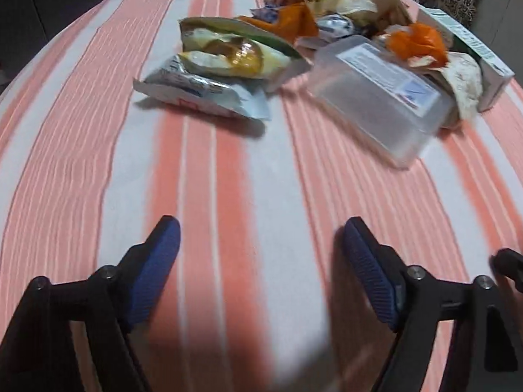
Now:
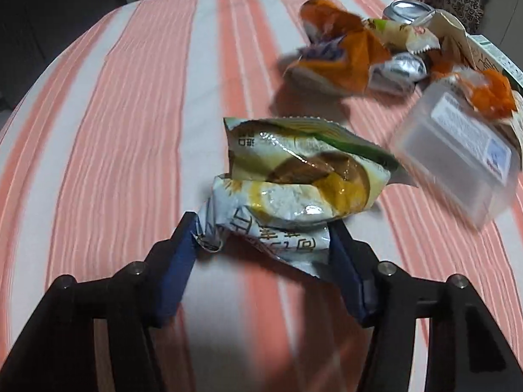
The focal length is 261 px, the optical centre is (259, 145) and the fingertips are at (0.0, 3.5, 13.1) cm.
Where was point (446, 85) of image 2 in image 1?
[372, 40]
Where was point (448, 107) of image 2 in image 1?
[363, 52]
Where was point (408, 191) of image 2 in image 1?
[317, 123]
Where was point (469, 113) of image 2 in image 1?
[391, 60]
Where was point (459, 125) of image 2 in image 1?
[370, 65]
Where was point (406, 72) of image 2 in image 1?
[331, 28]
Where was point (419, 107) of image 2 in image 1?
[329, 51]
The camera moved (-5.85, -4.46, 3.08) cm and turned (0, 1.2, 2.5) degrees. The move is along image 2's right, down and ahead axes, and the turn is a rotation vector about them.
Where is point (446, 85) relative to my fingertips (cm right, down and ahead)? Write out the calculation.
Same point in image 1: (372, 40)
Lens distortion: too large to triangulate
Estimated depth ≈ 15.0 cm
Right of the camera ≈ 13.5 cm
Down from the camera ≈ -4.4 cm
From the fingertips = (right, down, depth) - fingertips = (13.5, -4.4, 15.0) - (0.0, 3.5, 13.1) = (13.5, -7.9, 1.9) cm
Would closing now pinch that exact spot? no
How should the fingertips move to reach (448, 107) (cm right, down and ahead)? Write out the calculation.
Same point in image 1: (363, 52)
Lens distortion: too large to triangulate
Estimated depth ≈ 14.4 cm
Right of the camera ≈ 13.0 cm
Down from the camera ≈ -2.7 cm
From the fingertips = (right, down, depth) - fingertips = (13.0, -2.7, 14.4) - (0.0, 3.5, 13.1) = (13.0, -6.2, 1.3) cm
Would closing now pinch that exact spot? no
